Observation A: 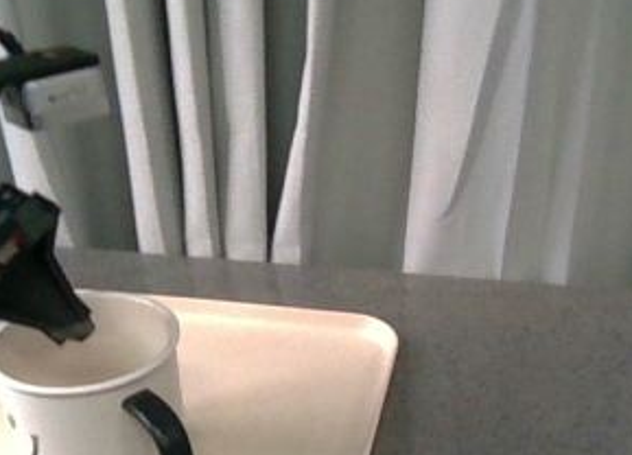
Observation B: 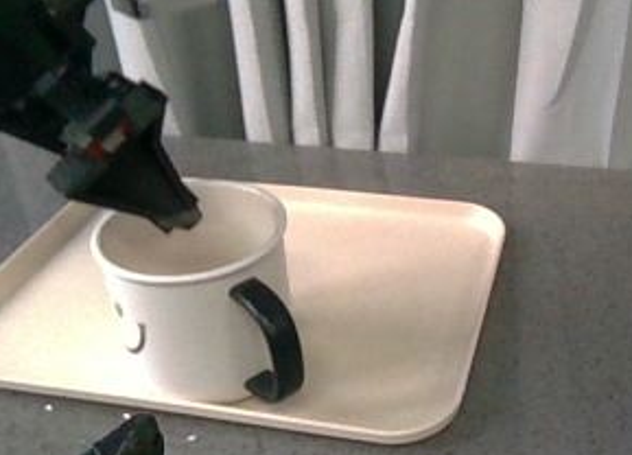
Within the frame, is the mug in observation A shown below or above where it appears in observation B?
Below
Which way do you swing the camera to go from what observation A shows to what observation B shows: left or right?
Left
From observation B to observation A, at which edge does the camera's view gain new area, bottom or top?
Top
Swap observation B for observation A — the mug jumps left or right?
Left
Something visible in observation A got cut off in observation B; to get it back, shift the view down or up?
Up
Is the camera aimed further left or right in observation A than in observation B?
Right
